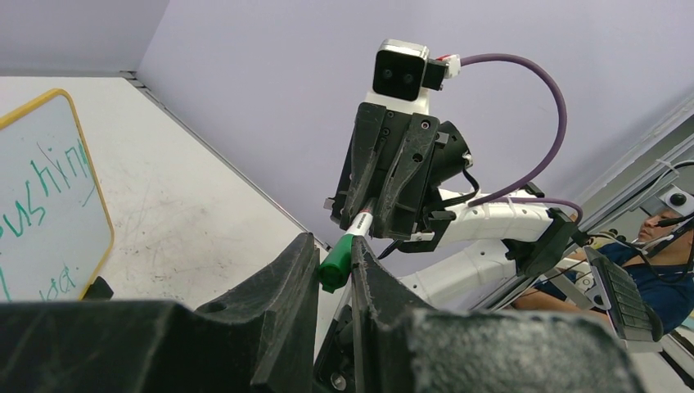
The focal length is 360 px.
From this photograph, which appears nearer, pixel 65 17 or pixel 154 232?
pixel 154 232

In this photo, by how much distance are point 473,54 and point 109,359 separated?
2.633ft

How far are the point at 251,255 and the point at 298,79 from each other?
0.415 metres

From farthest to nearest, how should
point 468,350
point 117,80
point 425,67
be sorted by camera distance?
point 117,80 → point 425,67 → point 468,350

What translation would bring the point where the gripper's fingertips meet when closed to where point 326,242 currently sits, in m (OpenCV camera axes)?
(-0.042, 0.092, 0.776)

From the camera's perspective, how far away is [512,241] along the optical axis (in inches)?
21.33

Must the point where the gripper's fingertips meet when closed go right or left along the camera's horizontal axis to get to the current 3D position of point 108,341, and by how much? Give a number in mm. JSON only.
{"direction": "left", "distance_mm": 17}

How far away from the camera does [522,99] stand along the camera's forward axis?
71.6 cm

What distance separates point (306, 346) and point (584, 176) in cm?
82.5

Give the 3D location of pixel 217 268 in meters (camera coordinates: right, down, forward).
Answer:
(-0.211, 0.112, 0.583)

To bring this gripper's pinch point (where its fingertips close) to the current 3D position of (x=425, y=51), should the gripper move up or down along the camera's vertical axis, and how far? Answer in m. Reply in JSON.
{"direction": "up", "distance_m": 0.138}

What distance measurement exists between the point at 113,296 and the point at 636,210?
91.5 cm

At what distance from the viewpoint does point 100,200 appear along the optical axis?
433 millimetres

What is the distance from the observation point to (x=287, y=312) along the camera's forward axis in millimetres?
74

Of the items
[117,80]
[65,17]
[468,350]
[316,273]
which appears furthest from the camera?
[117,80]

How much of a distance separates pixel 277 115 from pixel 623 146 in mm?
742

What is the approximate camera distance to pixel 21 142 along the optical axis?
299 mm

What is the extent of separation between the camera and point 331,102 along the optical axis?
813 millimetres

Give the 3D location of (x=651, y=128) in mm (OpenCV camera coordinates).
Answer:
(598, -142, 681)

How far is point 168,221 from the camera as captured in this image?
590 mm

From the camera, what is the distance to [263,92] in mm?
840

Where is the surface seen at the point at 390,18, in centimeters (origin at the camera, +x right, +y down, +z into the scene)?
(9.5, -37.8, 73.0)

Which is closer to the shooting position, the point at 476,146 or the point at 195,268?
the point at 195,268

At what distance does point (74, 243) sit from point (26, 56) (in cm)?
48.8

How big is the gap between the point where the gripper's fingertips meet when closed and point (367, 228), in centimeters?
5.3

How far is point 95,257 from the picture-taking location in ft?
1.393

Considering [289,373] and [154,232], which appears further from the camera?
[154,232]
